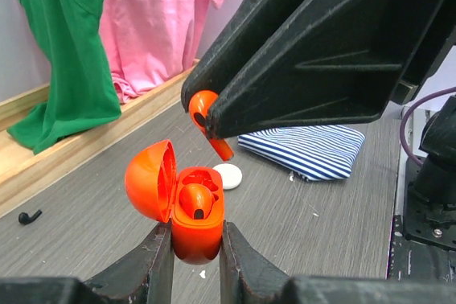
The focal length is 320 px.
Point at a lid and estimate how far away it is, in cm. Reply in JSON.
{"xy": [151, 173], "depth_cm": 11.4}
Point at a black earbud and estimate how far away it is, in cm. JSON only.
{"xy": [24, 219], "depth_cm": 42.8}
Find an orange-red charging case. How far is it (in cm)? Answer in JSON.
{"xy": [188, 198], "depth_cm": 12.0}
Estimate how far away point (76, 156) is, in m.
0.52
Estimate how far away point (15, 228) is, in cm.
42.7
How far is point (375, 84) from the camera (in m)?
0.13
